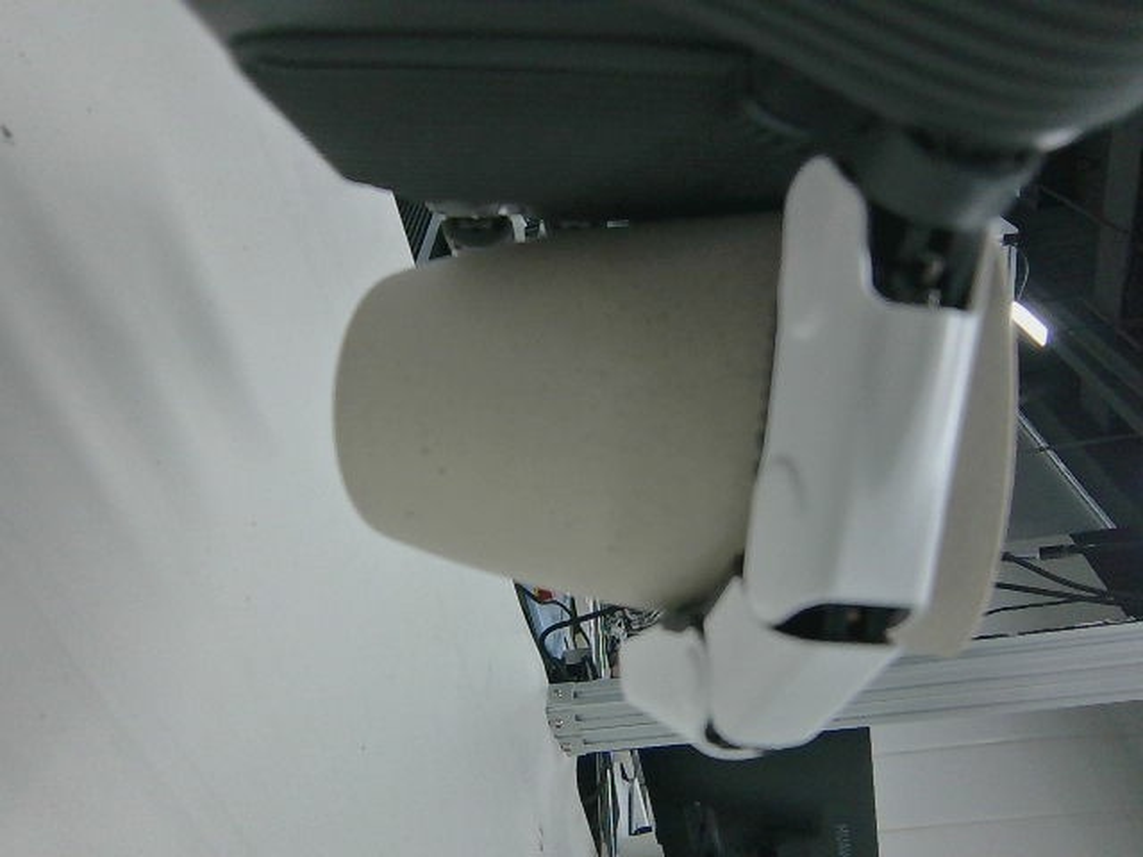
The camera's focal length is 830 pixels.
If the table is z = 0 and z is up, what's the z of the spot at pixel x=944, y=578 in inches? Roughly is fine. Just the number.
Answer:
8
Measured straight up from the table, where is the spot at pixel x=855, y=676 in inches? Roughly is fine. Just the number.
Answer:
7
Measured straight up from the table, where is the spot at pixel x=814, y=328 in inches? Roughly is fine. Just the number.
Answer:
7
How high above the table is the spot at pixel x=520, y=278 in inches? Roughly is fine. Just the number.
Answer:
6
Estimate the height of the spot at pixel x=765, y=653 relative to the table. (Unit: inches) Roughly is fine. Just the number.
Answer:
7
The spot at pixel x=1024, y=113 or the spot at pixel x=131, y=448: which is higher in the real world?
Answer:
spot at pixel x=1024, y=113
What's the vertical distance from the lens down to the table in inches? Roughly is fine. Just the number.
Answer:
7
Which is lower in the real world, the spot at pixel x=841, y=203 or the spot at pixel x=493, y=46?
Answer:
spot at pixel x=493, y=46
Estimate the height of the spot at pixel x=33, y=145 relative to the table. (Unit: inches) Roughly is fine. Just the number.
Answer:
0
